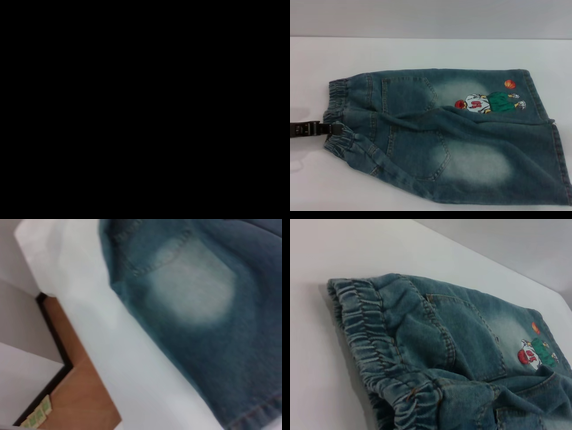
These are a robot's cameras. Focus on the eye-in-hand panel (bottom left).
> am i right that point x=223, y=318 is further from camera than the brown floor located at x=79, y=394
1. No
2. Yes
1.
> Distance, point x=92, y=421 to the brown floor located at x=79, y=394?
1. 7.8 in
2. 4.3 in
1.
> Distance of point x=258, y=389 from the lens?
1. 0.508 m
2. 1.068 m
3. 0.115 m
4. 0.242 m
4.
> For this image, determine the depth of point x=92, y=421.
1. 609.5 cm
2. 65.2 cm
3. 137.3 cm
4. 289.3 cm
3.
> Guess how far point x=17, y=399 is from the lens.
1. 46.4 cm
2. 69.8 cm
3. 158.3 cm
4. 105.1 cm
3.
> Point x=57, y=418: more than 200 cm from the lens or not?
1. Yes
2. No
2.
